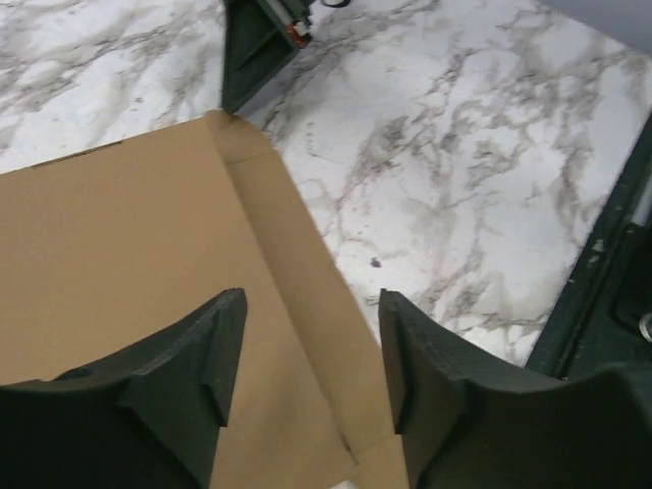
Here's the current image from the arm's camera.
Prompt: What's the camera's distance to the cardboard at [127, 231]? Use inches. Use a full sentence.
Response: The camera's distance to the cardboard at [127, 231] comes out to 10.0 in.

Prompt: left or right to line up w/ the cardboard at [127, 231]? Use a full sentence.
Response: With respect to the fingers, the cardboard at [127, 231] is located on the left.

